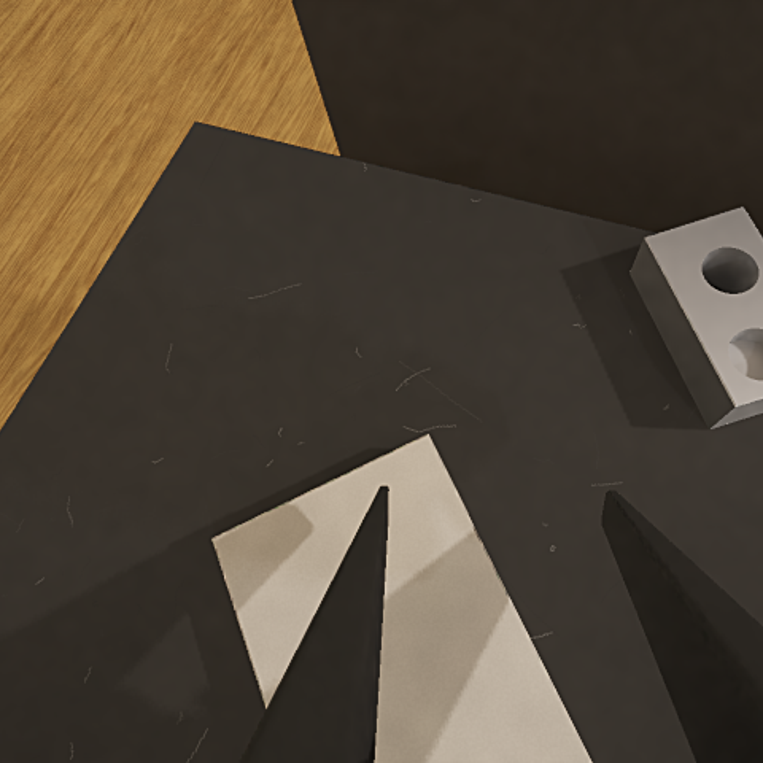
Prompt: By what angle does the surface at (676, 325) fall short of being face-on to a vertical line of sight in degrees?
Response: 90 degrees

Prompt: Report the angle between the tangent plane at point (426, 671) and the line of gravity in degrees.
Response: 90 degrees

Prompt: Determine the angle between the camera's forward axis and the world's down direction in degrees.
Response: 23 degrees

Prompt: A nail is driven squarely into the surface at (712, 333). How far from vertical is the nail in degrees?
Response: 0 degrees

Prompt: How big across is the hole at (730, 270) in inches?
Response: 0.8 in

